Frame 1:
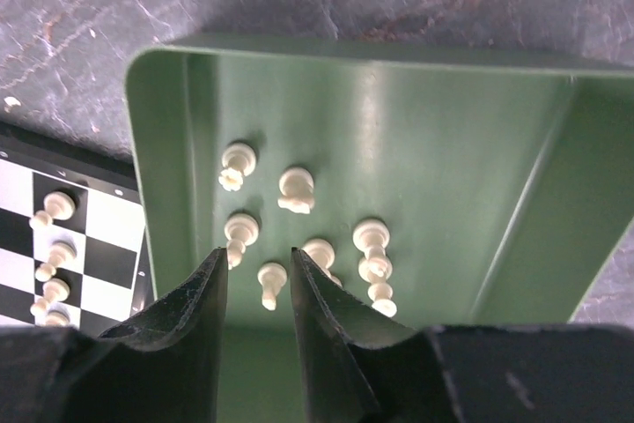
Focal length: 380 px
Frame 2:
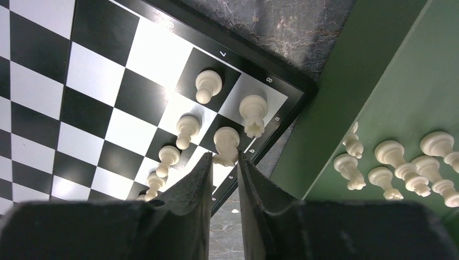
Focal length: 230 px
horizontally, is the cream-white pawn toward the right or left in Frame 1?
left
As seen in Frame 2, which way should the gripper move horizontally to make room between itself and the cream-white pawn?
left
